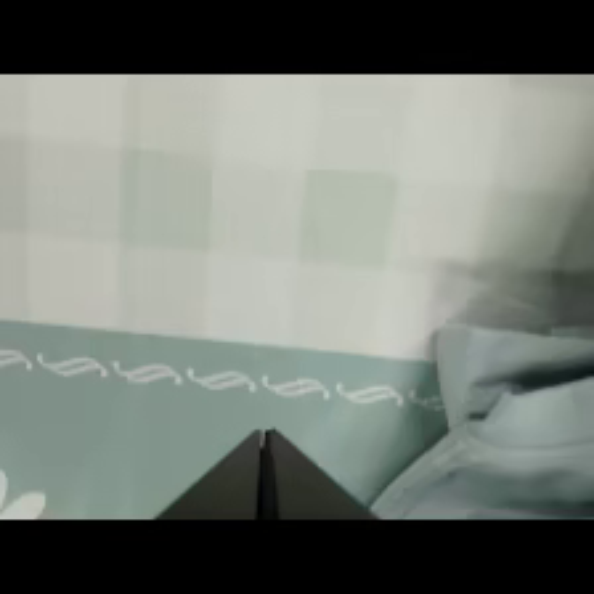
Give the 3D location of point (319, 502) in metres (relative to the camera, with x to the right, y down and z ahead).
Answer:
(0.014, 0.039, 0.138)

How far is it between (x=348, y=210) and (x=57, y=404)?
0.172 metres

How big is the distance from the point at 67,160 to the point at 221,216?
0.238 feet

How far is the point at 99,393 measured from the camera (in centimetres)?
30.5

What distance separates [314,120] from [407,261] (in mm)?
77

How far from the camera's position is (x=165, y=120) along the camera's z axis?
26.7 cm

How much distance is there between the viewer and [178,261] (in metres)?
0.285

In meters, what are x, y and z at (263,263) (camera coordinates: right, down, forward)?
(0.003, -0.031, 0.286)

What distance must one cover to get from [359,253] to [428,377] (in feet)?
0.239

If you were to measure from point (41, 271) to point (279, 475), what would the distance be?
0.596 feet

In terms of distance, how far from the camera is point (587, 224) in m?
0.283

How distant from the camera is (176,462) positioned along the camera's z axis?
31.5cm

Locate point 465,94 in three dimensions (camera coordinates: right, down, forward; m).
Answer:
(0.089, -0.102, 0.263)

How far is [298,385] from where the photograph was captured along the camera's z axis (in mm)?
303

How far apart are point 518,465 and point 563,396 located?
46 millimetres

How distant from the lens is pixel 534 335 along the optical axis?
0.928 feet

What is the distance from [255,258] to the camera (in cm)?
28.5

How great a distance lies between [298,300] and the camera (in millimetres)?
291
